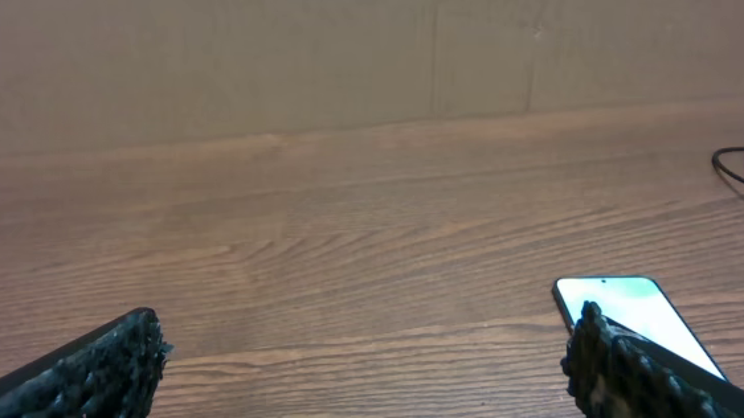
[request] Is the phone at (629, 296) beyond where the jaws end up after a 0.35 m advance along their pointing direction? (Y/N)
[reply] N
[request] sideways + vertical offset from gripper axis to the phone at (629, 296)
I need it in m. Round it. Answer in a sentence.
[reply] Go 0.19 m to the right and 0.14 m down.
